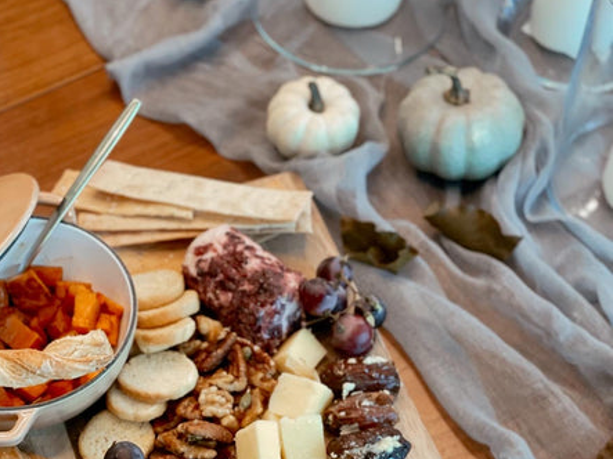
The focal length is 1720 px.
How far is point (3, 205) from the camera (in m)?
0.94
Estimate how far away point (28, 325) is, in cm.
98.1
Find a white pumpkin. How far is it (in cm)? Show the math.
Position in the image: (461, 123)
Endpoints: (399, 126), (525, 120)
Span in pixels = √((525 − 399)² + (126 − 120)²) = 126 px
Physical span ≈ 8.1 cm
Distance = focal length × physical span ÷ span in pixels = 1720 × 8.1 ÷ 126 = 110.6 cm
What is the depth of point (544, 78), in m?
1.19
